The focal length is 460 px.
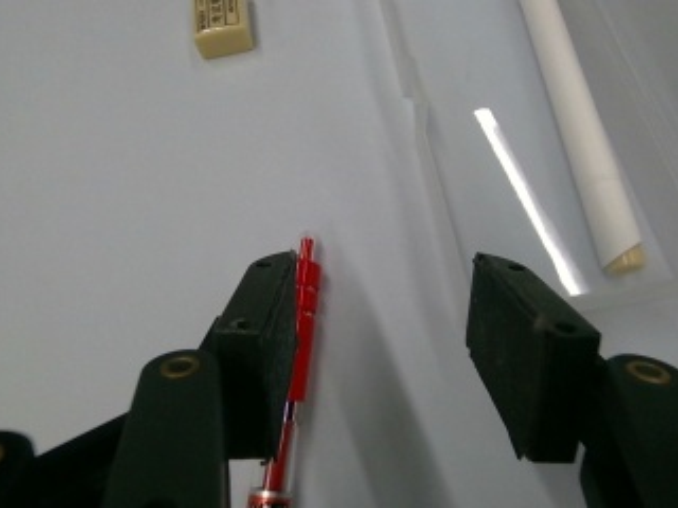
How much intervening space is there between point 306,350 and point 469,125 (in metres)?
0.101

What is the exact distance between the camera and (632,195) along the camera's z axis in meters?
0.153

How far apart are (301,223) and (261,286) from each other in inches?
3.07

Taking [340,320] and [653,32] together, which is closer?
[340,320]

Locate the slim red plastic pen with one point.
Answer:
(299, 350)

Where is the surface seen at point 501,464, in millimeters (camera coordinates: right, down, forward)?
(45, 58, 127)

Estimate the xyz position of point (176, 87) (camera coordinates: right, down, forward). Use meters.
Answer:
(-0.069, -0.070, 0.194)

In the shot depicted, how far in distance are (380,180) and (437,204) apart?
0.022 metres

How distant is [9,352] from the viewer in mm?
156

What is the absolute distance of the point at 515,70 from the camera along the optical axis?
17.8 centimetres

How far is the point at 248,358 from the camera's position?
0.072 meters

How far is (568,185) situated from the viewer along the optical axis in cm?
15.7

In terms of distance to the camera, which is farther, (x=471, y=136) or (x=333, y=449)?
(x=471, y=136)

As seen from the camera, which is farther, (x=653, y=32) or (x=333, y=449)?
(x=653, y=32)

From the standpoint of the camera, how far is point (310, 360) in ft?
0.468

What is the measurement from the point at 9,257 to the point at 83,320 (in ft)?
0.142

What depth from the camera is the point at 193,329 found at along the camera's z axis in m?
0.152

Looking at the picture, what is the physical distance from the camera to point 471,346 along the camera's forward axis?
0.100 m
